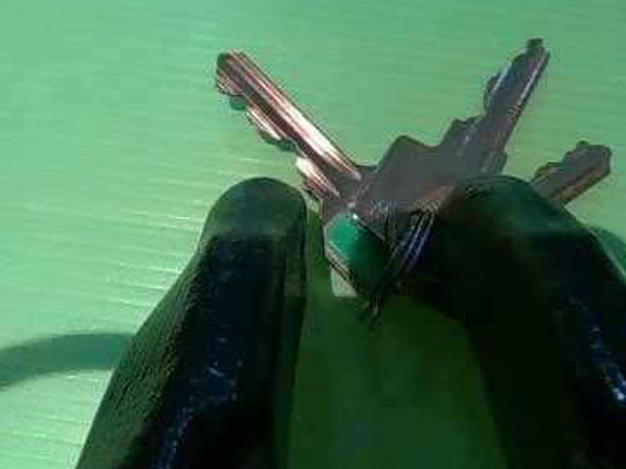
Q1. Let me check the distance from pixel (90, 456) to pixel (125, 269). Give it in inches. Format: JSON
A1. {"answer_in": 1.5}

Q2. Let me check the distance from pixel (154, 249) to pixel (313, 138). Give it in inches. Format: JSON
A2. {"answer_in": 1.2}

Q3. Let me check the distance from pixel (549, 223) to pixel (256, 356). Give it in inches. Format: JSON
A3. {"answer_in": 1.8}

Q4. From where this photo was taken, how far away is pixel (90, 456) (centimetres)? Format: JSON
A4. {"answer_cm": 6.8}

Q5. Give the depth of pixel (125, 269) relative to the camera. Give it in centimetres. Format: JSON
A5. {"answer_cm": 10.1}

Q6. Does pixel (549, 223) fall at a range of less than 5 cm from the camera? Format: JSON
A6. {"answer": false}

